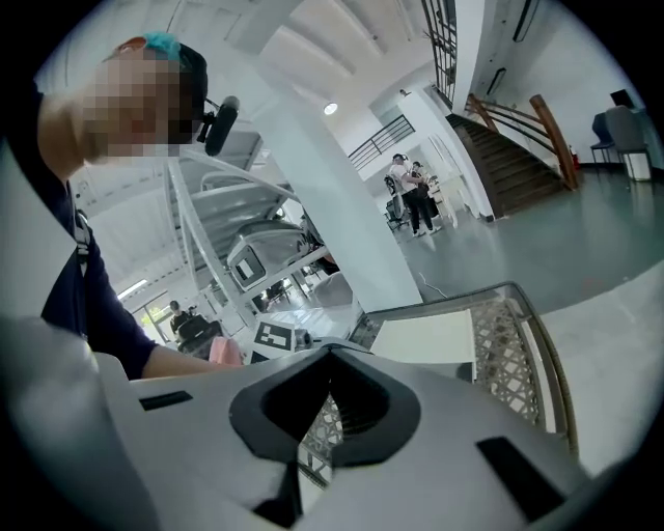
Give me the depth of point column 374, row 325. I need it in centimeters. Around 63.0 cm
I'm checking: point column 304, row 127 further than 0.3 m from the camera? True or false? True
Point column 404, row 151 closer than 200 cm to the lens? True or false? False
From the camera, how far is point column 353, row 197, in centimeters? Around 58.7 cm
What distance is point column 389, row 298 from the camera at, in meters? Around 0.667 m
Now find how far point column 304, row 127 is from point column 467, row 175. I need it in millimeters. Around 2148 mm
